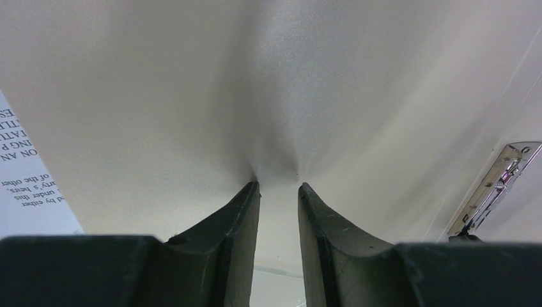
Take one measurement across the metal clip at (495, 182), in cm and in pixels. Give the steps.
True size ≈ 9.9 cm
Edges: (456, 233), (527, 142)
Size in pixels = √((527 - 456)² + (233 - 142)²) = 115 px
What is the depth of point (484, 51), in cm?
14.1
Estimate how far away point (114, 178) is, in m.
0.12
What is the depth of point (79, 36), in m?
0.09
